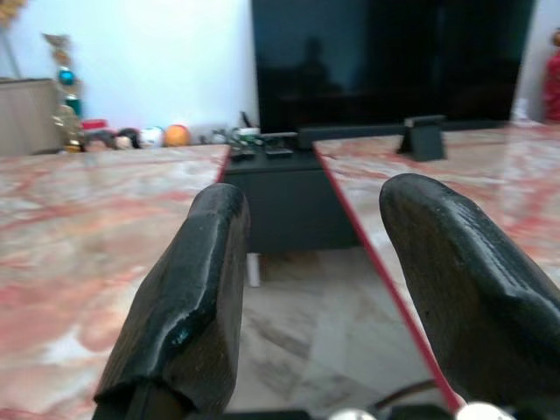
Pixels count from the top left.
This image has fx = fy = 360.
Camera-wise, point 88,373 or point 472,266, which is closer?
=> point 472,266
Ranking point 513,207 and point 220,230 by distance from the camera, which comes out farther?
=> point 513,207
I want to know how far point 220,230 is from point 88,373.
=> about 0.232 meters
